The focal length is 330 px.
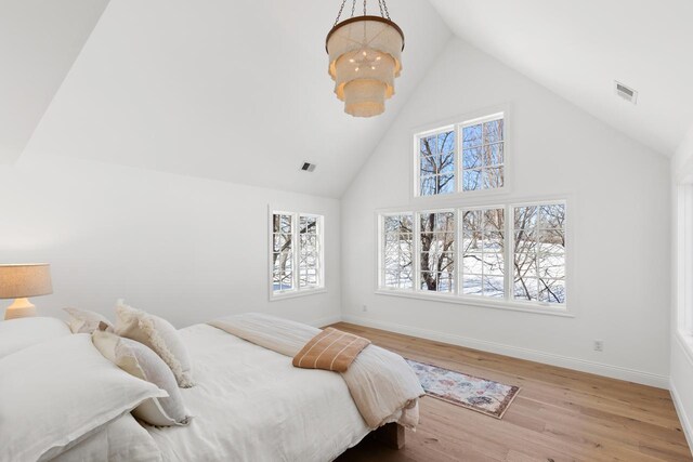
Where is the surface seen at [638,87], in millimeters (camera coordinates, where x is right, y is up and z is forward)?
(2076, 1025, 2355)

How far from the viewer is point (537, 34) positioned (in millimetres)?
2734

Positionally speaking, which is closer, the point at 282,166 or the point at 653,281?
the point at 653,281

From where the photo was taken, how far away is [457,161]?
14.9 ft

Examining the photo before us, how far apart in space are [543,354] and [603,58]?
9.83 feet

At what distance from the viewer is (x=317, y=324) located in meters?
5.38

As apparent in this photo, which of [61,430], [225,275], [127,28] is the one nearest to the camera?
[61,430]

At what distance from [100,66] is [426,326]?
4558 mm

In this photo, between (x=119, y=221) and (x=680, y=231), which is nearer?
(x=680, y=231)

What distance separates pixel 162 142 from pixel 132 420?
295 centimetres

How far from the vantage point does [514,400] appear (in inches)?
112

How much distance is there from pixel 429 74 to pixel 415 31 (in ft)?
2.64

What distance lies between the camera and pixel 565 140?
3.67 m

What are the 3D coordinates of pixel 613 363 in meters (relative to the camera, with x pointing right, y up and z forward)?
(2.71, -1.34, 3.36)

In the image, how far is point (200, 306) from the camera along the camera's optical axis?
402 cm

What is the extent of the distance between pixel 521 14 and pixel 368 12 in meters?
1.51

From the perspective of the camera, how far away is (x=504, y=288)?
162 inches

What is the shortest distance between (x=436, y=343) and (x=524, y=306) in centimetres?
121

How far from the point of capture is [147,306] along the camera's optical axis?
3566 millimetres

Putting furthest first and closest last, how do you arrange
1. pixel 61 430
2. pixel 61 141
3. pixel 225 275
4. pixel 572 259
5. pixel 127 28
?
pixel 225 275
pixel 572 259
pixel 61 141
pixel 127 28
pixel 61 430

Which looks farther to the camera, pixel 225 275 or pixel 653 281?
pixel 225 275

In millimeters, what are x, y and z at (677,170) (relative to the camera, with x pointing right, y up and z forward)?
(2726, 500, 2729)

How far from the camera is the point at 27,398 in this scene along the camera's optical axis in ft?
3.30
